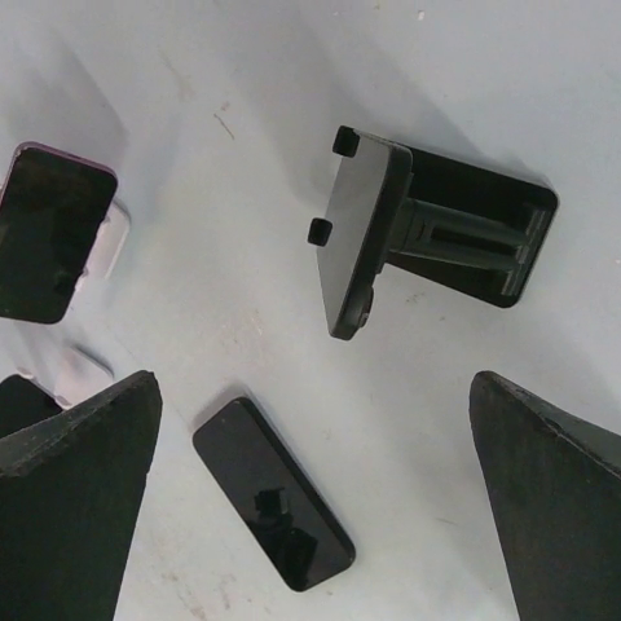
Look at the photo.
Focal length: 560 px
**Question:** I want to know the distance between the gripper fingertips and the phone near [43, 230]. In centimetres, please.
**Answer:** Roughly 33.3 centimetres.

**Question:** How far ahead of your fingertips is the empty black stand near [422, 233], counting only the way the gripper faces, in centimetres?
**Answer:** It's 11.1 centimetres.

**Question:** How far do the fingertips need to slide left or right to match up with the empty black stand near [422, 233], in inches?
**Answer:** About 2.0 inches to the right, I think.

